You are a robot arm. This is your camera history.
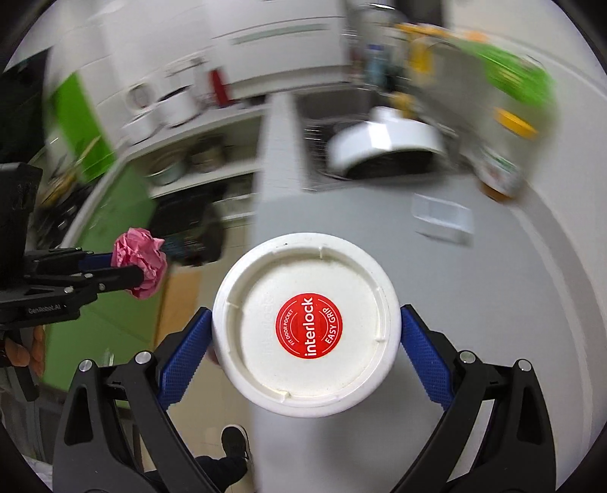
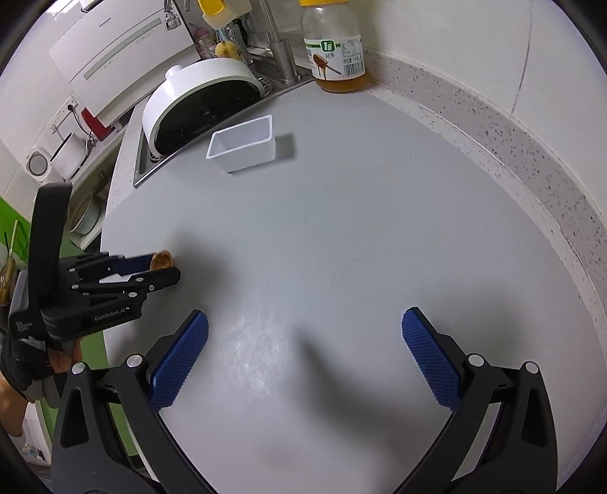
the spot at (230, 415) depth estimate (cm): 15
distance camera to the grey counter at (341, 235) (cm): 20
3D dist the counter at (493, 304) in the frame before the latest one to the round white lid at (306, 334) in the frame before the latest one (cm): 29
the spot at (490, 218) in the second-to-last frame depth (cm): 32
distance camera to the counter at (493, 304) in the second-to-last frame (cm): 24
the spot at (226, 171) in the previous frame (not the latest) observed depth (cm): 128
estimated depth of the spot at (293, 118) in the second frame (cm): 30
